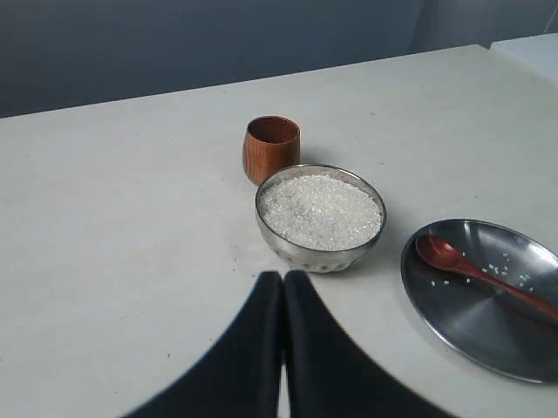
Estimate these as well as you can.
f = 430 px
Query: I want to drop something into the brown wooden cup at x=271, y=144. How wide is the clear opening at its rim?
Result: 6 centimetres
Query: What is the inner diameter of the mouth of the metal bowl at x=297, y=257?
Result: 14 centimetres
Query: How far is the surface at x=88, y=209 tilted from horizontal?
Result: 0 degrees
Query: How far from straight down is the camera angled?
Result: 47 degrees
